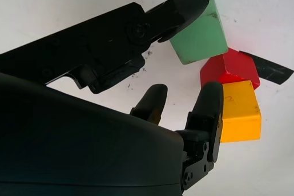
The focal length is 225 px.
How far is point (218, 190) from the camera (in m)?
0.63
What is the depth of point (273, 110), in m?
0.36
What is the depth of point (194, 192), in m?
0.65
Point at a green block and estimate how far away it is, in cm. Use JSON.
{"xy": [201, 33], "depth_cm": 20.0}
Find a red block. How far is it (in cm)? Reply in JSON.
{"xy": [229, 67], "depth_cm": 23.8}
